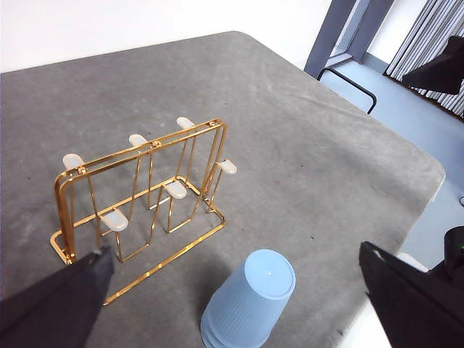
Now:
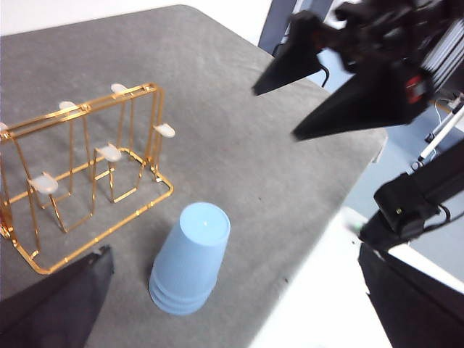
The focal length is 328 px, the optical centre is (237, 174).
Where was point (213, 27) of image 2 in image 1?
[265, 55]
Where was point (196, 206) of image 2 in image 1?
[261, 254]
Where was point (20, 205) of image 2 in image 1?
[82, 230]
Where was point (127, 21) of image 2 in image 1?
[184, 47]
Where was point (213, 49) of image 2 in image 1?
[265, 77]
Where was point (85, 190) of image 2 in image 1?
[142, 218]
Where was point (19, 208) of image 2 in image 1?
[81, 233]
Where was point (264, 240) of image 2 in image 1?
[318, 284]
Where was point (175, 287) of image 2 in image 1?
[231, 335]
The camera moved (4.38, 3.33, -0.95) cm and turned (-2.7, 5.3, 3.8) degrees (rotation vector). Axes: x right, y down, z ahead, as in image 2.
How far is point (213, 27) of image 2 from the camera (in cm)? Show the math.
Match in image 1: (265, 55)
Lens distortion: small
Without the rotation = (265, 55) rotated by (2.7, -5.3, -3.8) degrees = (226, 37)
Disparity in x = 226 - 213 = 13 px
Pixels from centre = 226 - 237 = -11 px
Depth = (focal length * move right - pixels from centre * move ahead) / disparity = (328 * 4.38 - (-11) * (-0.95)) / 13 = (1436.64 - 10.45) / 13 = 1426.19 / 13 = 109.7 cm
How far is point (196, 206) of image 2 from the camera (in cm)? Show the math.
Match in image 1: (261, 254)
Lens distortion: small
Without the rotation = (261, 254) rotated by (2.7, -5.3, -3.8) degrees = (235, 237)
Disparity in x = 235 - 196 = 39 px
Pixels from centre = 235 - 237 = -2 px
Depth = (focal length * move right - pixels from centre * move ahead) / disparity = (328 * 4.38 - (-2) * (-0.95)) / 39 = (1436.64 - 1.9) / 39 = 1434.74 / 39 = 36.8 cm
